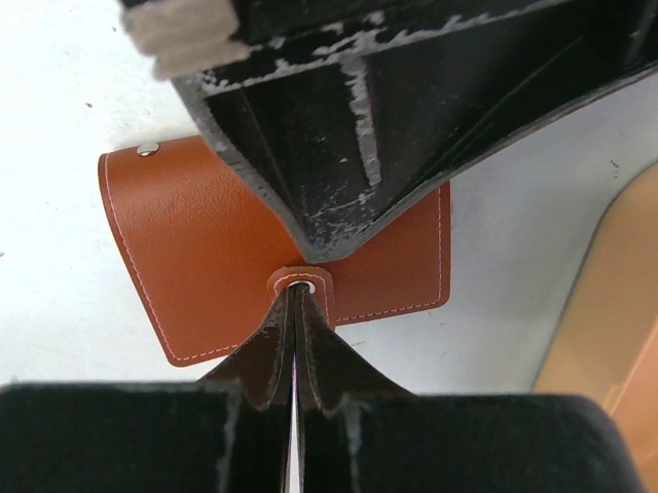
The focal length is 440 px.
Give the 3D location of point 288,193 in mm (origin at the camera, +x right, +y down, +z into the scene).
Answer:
(-8, -10, 86)

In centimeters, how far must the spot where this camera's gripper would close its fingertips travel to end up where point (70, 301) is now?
8.5

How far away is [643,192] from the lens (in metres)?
0.163

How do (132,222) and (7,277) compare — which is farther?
(7,277)

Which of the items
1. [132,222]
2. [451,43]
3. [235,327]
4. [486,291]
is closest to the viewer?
[451,43]

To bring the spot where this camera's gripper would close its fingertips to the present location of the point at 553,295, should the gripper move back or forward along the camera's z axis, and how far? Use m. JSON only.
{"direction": "forward", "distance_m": 0.036}

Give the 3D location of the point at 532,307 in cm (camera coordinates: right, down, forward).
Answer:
(8.3, 2.5, 18.7)

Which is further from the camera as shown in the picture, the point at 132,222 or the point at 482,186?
the point at 482,186

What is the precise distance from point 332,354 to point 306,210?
0.030 metres

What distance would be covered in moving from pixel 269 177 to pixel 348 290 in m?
0.075

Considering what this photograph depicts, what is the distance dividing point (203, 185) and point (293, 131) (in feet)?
0.182

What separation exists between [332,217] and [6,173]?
0.358 feet

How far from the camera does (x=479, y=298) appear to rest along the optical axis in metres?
0.181

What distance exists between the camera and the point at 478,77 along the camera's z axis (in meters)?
0.071

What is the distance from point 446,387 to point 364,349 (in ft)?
0.156

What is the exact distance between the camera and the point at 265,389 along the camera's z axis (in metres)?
0.069

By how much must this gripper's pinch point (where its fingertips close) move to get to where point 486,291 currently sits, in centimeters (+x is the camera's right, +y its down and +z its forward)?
(7.4, 0.1, 3.1)

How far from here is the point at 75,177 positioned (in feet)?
0.445

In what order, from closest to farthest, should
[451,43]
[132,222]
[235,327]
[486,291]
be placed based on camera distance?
[451,43], [132,222], [235,327], [486,291]

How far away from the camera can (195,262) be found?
0.130 m

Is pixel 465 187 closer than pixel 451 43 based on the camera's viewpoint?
No

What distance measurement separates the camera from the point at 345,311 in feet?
0.485

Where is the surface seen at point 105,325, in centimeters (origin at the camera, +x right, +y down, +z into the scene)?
(-8.7, 3.0, 16.5)

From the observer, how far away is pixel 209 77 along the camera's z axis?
47 millimetres

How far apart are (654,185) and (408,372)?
115 mm

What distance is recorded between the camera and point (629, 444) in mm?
241

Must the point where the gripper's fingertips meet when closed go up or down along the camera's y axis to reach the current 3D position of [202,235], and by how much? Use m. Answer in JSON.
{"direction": "up", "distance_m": 0.020}
